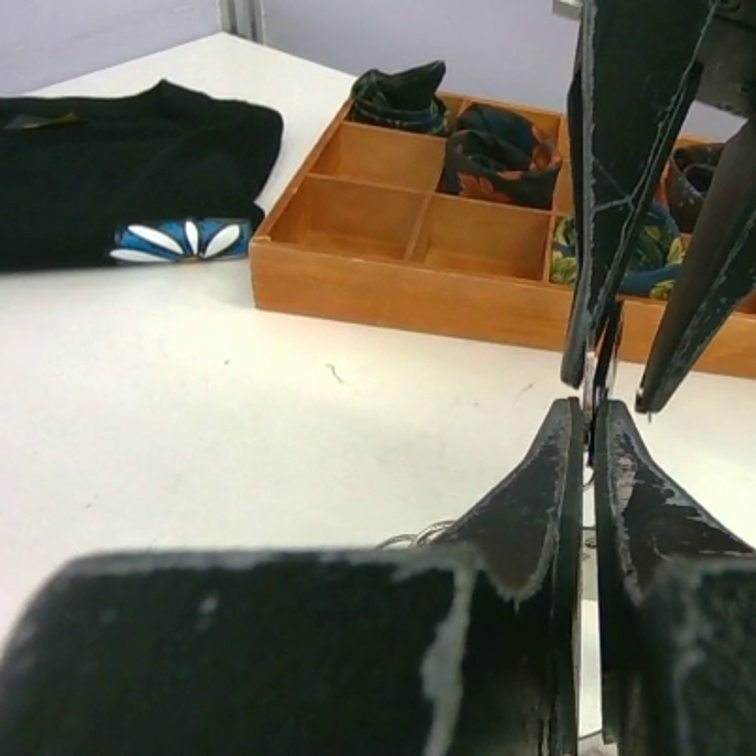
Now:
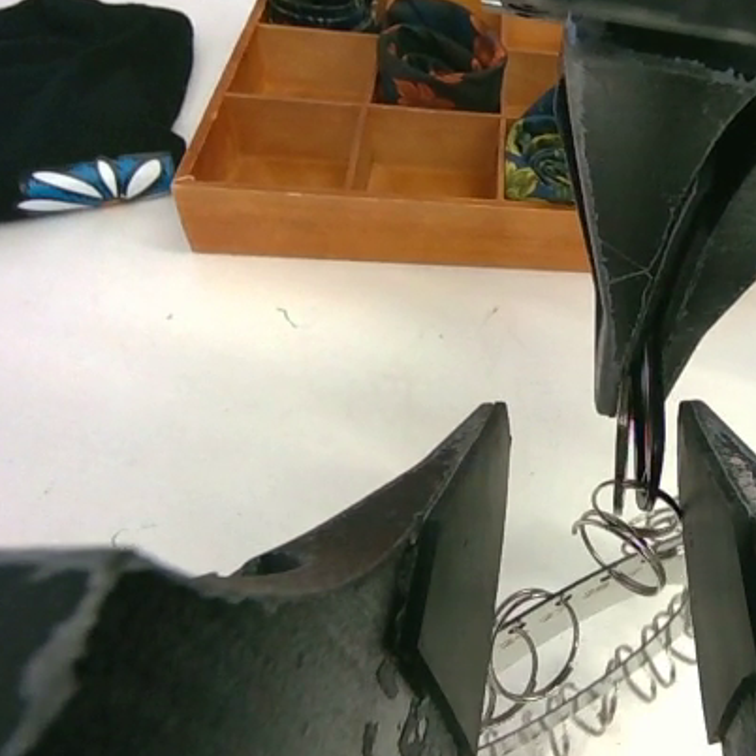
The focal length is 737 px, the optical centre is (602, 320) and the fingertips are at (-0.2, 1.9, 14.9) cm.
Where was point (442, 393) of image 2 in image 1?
[473, 455]
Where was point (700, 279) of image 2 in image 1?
[746, 240]
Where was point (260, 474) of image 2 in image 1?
[290, 510]
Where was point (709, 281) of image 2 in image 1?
[754, 243]
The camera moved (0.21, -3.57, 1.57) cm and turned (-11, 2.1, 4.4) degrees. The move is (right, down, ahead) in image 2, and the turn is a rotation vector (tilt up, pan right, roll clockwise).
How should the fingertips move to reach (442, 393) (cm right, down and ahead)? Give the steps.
Same point in image 1: (473, 455)
Lens distortion: small
Corrected for the turn = (473, 455) rotated by (11, -2.1, -4.4) degrees = (453, 323)
Shift in y = 323 - 393 = -70 px
Pixels from centre = 323 - 320 = 3 px
Depth = (focal length * move down - pixels from centre * move ahead) / shift = (737 * (-3.57) - 3 * 1.57) / (-70) = (-2631.09 - 4.71) / (-70) = -2635.8 / (-70) = 37.7 cm
Right of the camera = (x - centre x) * depth / focal length = (442 - 602) * 37.7 / 737 = -8.2 cm
Down from the camera = (y - centre y) * depth / focal length = (393 - 320) * 37.7 / 737 = 3.7 cm
Offset = (right, down, depth) - fingertips = (-8.2, 3.7, 37.7) - (-0.2, 1.9, 14.9) = (-8.0, 1.8, 22.8) cm
Is that point where the fingertips would close? no
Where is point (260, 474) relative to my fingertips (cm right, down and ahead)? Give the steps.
Same point in image 1: (290, 510)
Lens distortion: small
Corrected for the turn = (290, 510) rotated by (11, -2.1, -4.4) degrees = (279, 390)
Shift in y = 390 - 474 = -84 px
Pixels from centre = 390 - 320 = 70 px
Depth = (focal length * move down - pixels from centre * move ahead) / shift = (737 * (-3.57) - 70 * 1.57) / (-84) = (-2631.09 - 109.9) / (-84) = -2740.99 / (-84) = 32.6 cm
Right of the camera ~ -15.3 cm
Down from the camera ~ 6.9 cm
Offset = (right, down, depth) - fingertips = (-15.3, 6.9, 32.6) - (-0.2, 1.9, 14.9) = (-15.1, 5.0, 17.7) cm
Is that point where the fingertips would close? no
